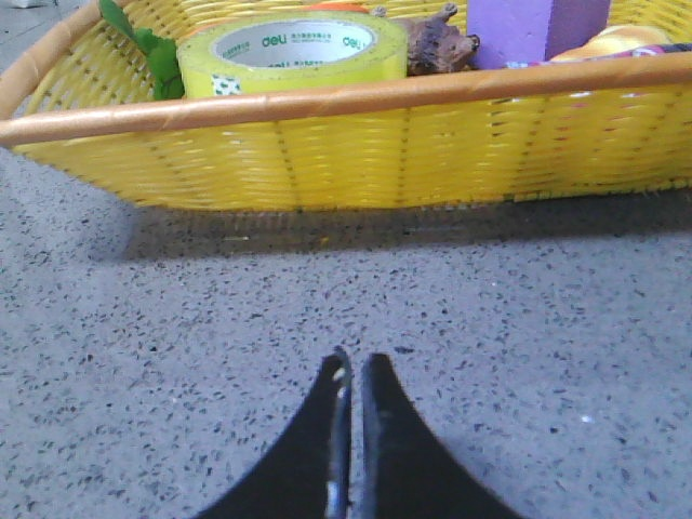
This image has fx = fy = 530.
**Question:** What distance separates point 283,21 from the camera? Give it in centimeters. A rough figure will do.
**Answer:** Around 29 centimeters.

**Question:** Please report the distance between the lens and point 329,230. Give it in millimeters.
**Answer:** Maybe 231 millimeters.

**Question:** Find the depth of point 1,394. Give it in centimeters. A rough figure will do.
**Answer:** Close to 17 centimeters.

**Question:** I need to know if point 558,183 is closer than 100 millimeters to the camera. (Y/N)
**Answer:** N

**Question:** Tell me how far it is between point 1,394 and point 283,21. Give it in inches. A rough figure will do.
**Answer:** They're about 9 inches apart.

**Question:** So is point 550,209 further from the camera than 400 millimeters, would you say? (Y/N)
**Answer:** N

